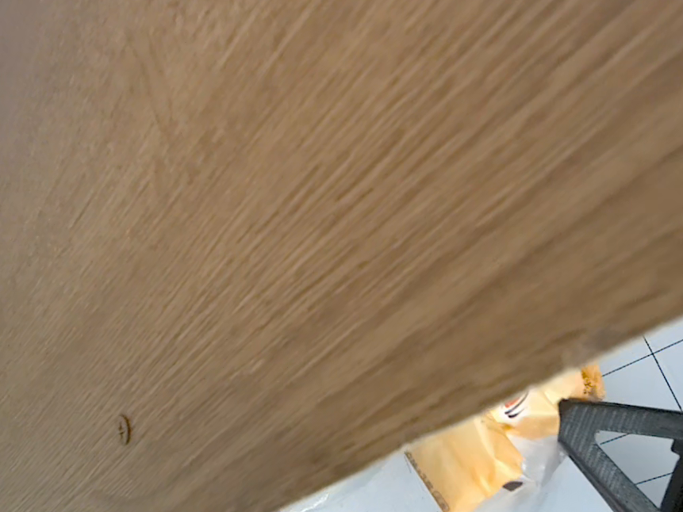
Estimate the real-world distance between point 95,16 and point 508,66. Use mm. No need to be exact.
129 millimeters
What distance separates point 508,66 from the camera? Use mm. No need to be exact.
71 millimeters
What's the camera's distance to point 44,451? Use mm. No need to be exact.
178 millimeters
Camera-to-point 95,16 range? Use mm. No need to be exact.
150 millimeters
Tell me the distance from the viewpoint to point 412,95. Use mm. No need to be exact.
81 millimeters
